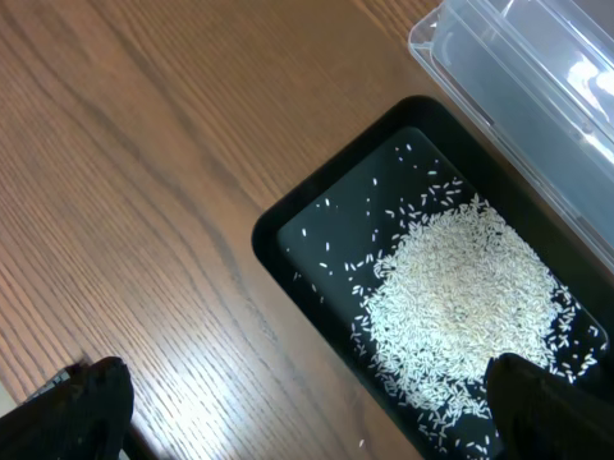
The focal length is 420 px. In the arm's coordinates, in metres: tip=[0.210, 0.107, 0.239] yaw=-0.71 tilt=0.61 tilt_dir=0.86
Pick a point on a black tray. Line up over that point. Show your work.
Black tray: at (303, 230)
Spot straight below the gripper: (304, 317)
Offset right in the picture ≈ -0.001 m
Offset up in the picture ≈ 0.072 m
Picture right, in the arm's axes = (cos(yaw), sin(yaw)) = (cos(-0.71), sin(-0.71)) = (0.758, -0.652)
Picture up, in the arm's axes = (-sin(yaw), cos(yaw)) = (0.652, 0.758)
Move = offset right · picture right + offset up · picture up = -0.001 · (0.758, -0.652) + 0.072 · (0.652, 0.758) = (0.046, 0.055) m
New position = tip + move = (0.210, 0.107) + (0.046, 0.055) = (0.256, 0.162) m
Distance to move = √(0.046² + 0.055²) = 0.072 m
Lined up before the move (within 0.02 m)? 0.072 ≥ 0.02, so no
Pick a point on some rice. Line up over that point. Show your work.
Rice: at (456, 300)
Spot straight below the gripper: (304, 317)
Offset right in the picture ≈ 0.123 m
Offset up in the picture ≈ 0.015 m
Picture right, in the arm's axes = (cos(yaw), sin(yaw)) = (cos(-0.71), sin(-0.71)) = (0.758, -0.652)
Picture up, in the arm's axes = (-sin(yaw), cos(yaw)) = (0.652, 0.758)
Move = offset right · picture right + offset up · picture up = 0.123 · (0.758, -0.652) + 0.015 · (0.652, 0.758) = (0.103, -0.069) m
New position = tip + move = (0.210, 0.107) + (0.103, -0.069) = (0.313, 0.038) m
Distance to move = √(0.103² + (-0.069)²) = 0.124 m
Lined up before the move (within 0.02 m)? 0.124 ≥ 0.02, so no
